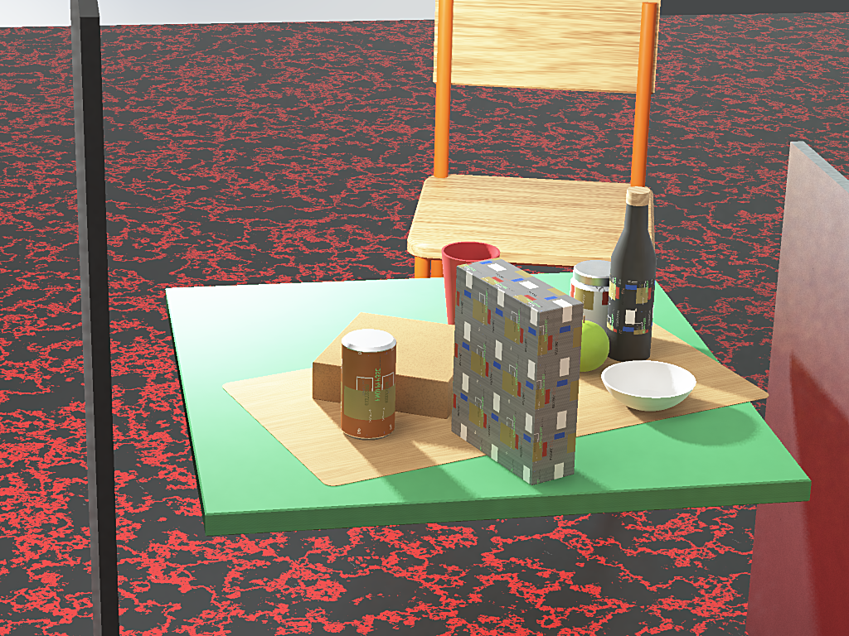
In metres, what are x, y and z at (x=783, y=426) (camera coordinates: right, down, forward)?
(0.543, 0.165, 3.223)

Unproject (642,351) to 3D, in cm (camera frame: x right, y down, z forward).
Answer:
(28.9, 4.5, 282.5)

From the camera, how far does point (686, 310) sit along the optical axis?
15.604ft

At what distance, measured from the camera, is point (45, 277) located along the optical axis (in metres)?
4.849

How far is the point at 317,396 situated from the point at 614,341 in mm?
417

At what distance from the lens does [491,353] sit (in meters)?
2.497

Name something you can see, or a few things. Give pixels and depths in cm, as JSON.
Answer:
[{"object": "box", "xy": [516, 369], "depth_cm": 245.6}, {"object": "can", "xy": [368, 384], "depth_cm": 254.7}]

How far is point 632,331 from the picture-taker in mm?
2809

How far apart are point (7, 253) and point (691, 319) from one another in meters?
1.598

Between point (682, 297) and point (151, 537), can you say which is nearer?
point (151, 537)

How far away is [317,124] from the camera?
6037 millimetres

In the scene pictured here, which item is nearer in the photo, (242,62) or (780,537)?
(780,537)

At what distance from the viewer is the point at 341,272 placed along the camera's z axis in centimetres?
493.2

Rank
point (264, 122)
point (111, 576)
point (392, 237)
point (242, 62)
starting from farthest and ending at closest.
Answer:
point (242, 62) > point (264, 122) > point (392, 237) > point (111, 576)

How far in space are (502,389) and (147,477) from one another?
1552 millimetres

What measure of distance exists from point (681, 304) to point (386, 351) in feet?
7.673

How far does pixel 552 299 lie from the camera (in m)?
2.432

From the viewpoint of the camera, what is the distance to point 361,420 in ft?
8.416
